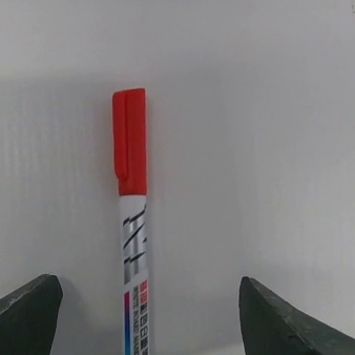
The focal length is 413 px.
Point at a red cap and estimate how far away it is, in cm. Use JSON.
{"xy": [129, 149], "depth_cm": 15.2}
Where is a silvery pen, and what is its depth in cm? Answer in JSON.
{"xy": [136, 298], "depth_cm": 15.5}
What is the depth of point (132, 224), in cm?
15.5
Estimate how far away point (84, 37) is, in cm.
15.7
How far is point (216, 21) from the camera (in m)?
0.171
